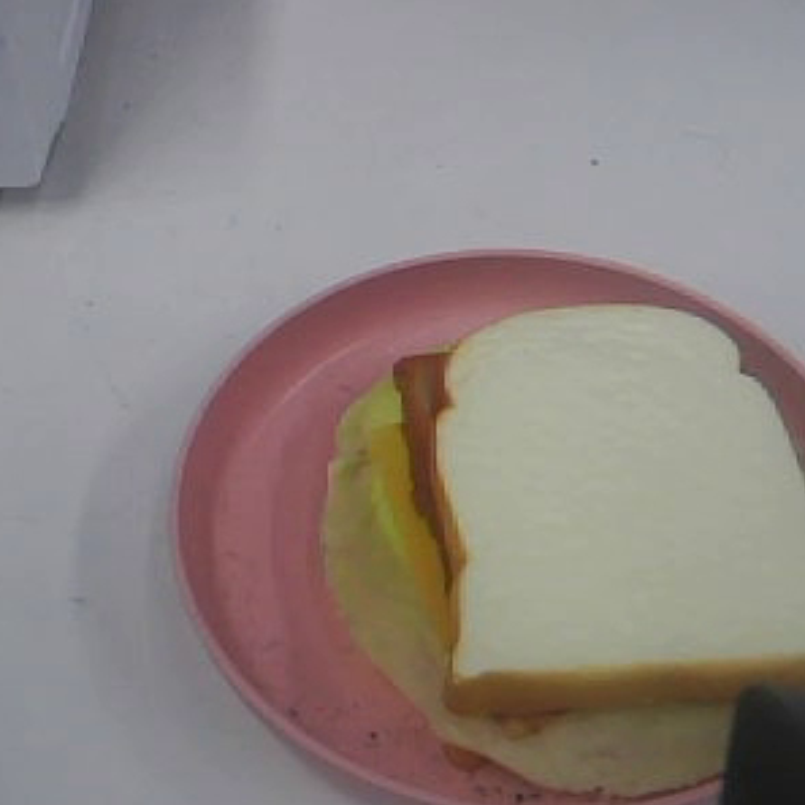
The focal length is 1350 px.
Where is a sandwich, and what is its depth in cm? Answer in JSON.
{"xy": [578, 546], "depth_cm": 36.4}
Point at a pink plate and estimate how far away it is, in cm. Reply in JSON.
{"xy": [253, 475], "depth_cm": 43.9}
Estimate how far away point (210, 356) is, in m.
0.485
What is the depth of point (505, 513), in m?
0.372
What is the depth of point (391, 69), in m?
0.593
